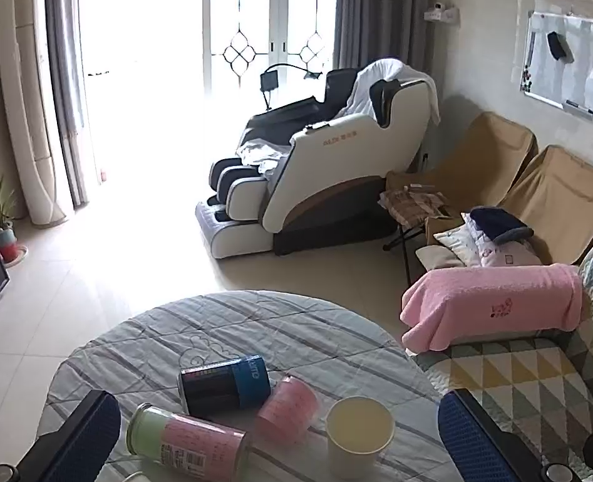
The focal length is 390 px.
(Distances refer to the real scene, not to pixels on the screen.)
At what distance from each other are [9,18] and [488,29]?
2878 mm

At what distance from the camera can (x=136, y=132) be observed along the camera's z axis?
10.139ft

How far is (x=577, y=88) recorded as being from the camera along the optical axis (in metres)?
1.195

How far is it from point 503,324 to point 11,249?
256.5cm

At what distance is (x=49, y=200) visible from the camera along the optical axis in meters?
2.320

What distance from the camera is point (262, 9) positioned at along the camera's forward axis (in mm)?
2482

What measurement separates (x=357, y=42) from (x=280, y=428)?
8.572 ft

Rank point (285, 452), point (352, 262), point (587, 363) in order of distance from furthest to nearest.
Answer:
point (352, 262) > point (587, 363) > point (285, 452)

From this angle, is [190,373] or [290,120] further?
[290,120]

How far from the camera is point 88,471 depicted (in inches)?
3.10

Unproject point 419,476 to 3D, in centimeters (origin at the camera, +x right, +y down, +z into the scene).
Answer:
(15.2, 27.5, 38.1)

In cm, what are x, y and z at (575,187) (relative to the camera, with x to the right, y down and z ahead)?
(110.0, -24.2, 122.5)

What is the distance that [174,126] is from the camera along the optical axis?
10.176 feet

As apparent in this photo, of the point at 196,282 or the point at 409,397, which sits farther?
the point at 196,282

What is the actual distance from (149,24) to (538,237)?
10.062 ft

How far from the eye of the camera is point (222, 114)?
284.3cm

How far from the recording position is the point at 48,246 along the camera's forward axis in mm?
2135

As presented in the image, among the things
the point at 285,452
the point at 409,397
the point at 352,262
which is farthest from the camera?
the point at 352,262

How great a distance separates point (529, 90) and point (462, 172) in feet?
2.063

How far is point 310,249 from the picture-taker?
7.232ft

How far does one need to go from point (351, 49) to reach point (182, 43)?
4.440ft

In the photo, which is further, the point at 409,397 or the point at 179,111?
the point at 179,111

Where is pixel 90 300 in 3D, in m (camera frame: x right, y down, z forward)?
(-1.022, 0.278, 1.707)
